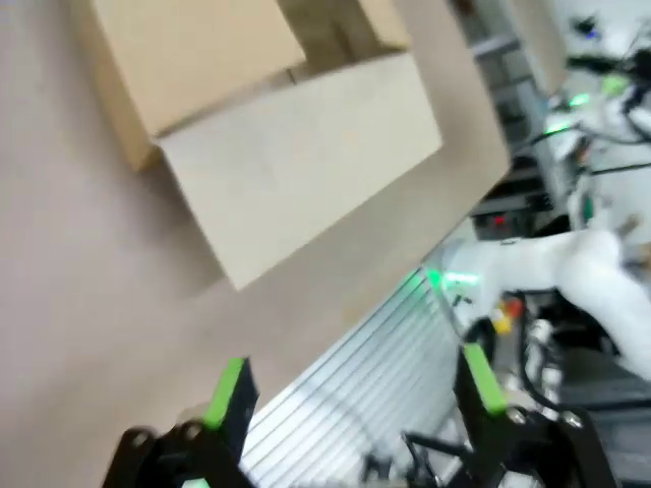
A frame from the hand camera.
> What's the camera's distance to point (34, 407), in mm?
The distance between the lens and point (34, 407) is 241 mm.
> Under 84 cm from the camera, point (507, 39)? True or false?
false
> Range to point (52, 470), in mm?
The distance between the lens and point (52, 470) is 239 mm.
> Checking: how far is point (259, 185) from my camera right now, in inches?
The distance from the camera to point (259, 185) is 12.1 in.
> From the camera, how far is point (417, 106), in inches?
The z-distance from the camera to point (417, 106) is 17.9 in.
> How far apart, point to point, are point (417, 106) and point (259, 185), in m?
distance from point (417, 106) to point (259, 185) is roughly 0.267 m
